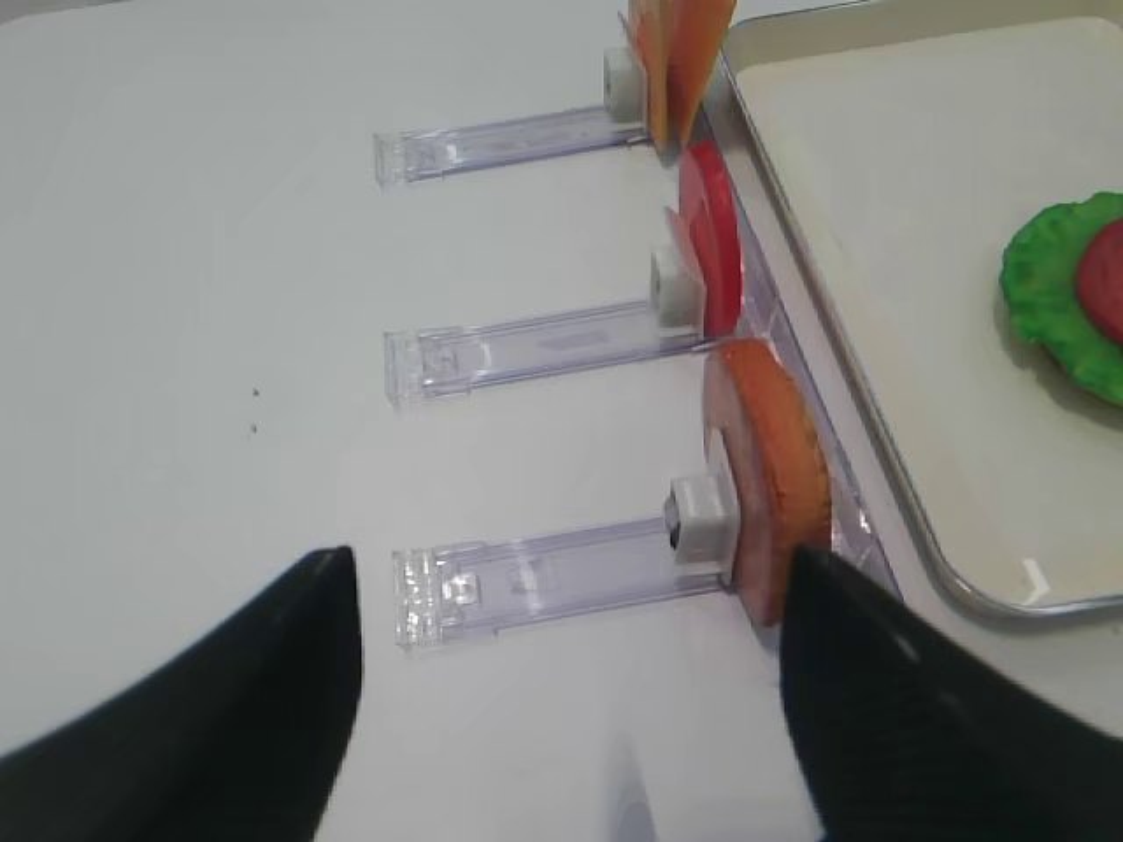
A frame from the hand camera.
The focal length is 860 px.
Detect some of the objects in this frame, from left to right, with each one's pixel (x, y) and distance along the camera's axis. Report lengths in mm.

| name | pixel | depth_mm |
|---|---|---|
| clear plastic dispenser rack | [620, 121] | 484 |
| orange toy cheese slice | [699, 27] | 418 |
| red toy tomato slice | [706, 200] | 344 |
| orange toy cheese slice | [767, 428] | 258 |
| white tray | [902, 146] | 455 |
| green toy lettuce | [1041, 262] | 379 |

